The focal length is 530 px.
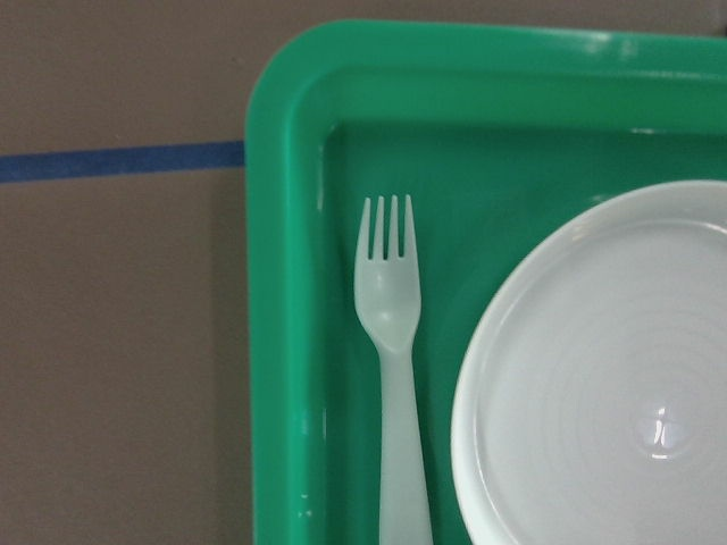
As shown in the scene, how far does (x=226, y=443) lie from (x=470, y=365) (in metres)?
0.101

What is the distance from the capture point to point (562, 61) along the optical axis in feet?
0.549

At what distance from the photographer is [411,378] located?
204 mm

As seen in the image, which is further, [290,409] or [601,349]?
[601,349]

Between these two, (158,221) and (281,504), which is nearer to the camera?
(281,504)

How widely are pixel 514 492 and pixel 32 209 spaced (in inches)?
8.37

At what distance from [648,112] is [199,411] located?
203 millimetres

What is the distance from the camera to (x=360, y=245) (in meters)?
0.200

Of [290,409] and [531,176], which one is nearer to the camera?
[290,409]

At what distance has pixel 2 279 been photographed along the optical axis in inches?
7.83

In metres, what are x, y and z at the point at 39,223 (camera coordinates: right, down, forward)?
(-0.122, -0.019, 0.198)

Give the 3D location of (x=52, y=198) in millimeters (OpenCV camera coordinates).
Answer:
(-117, -29, 197)

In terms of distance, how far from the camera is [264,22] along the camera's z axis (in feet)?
0.645

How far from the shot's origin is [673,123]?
19.8 centimetres

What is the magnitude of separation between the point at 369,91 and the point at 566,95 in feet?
0.221

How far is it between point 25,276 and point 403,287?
14.3 cm

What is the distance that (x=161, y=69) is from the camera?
196 mm

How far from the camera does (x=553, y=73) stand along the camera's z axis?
168mm

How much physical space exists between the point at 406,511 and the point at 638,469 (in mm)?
94

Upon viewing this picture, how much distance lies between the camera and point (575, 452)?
0.205m

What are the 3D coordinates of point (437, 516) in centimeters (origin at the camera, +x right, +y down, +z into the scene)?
(3.0, 9.7, 21.2)
